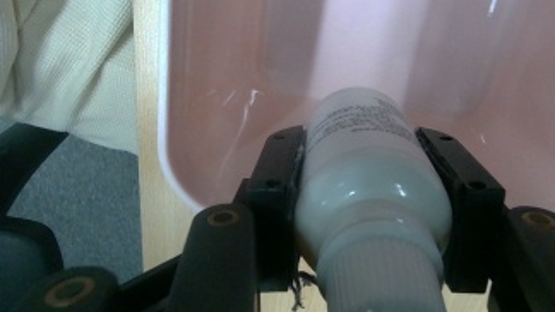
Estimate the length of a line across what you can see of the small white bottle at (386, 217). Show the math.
Real size ~ 3.1 cm
Endpoints: (295, 217), (449, 217)
Apparent size = 449 - 295 = 154 px
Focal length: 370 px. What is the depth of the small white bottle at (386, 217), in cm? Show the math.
Distance = focal length * real size / apparent size = 370 * 3.1 / 154 = 7.4 cm
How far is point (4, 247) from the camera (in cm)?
27.7
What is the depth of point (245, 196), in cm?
7.6
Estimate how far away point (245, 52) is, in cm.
21.7
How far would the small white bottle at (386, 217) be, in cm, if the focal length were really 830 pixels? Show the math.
Distance = focal length * real size / apparent size = 830 * 3.1 / 154 = 16.7 cm
